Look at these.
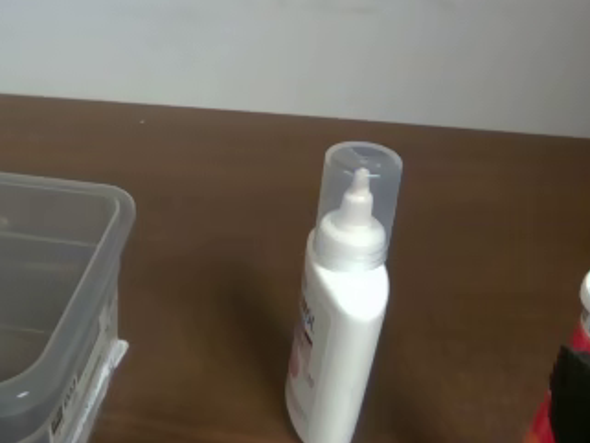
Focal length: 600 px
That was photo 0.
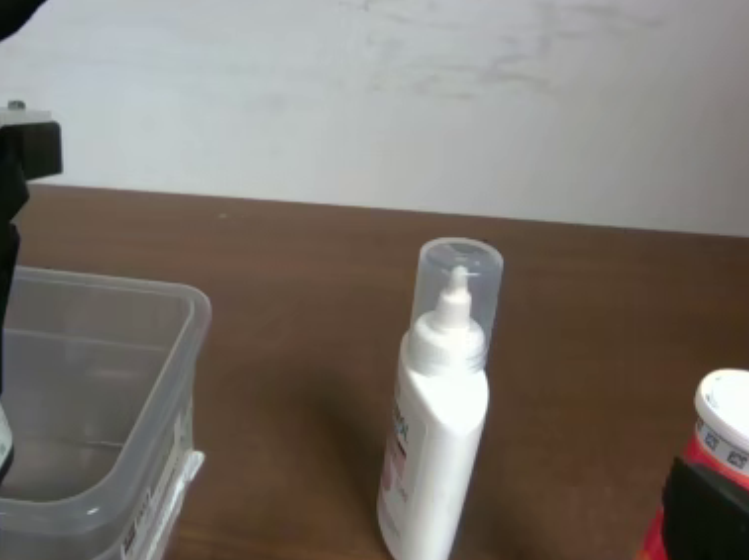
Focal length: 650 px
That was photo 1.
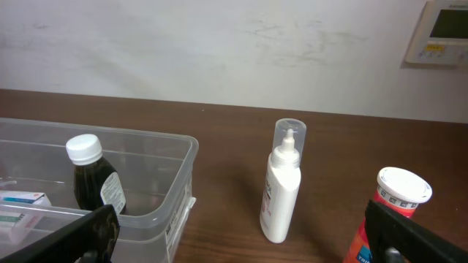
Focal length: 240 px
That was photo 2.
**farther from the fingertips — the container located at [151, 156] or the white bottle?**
The container

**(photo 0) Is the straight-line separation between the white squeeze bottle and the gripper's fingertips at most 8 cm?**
Nope

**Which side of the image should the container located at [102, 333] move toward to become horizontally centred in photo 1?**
Right

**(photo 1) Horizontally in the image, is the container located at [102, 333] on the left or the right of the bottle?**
Left

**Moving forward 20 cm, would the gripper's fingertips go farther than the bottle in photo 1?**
Yep

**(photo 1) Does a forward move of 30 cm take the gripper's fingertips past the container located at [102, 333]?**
Yep

